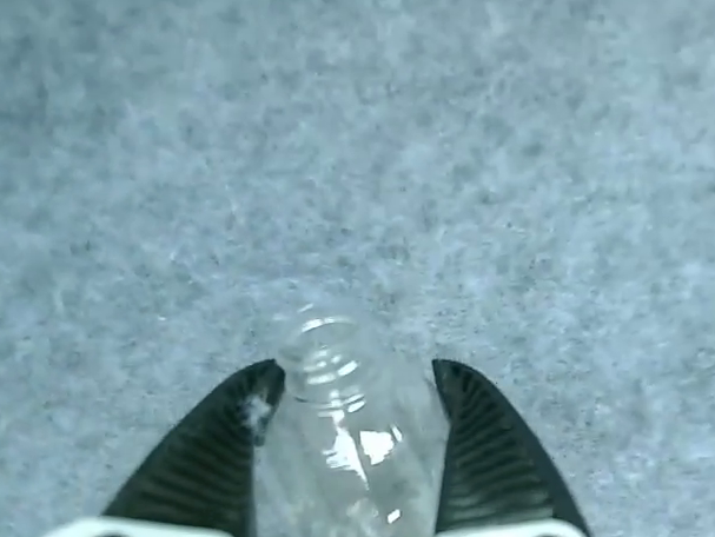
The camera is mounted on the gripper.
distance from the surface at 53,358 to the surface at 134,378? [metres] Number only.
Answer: 0.023
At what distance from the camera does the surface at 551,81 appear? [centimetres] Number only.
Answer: 12.5
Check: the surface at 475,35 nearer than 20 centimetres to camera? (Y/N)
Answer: Y
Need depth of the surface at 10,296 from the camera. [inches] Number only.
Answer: 5.9
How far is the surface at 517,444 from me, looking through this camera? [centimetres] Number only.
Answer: 9.3
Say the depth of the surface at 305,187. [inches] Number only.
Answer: 5.3
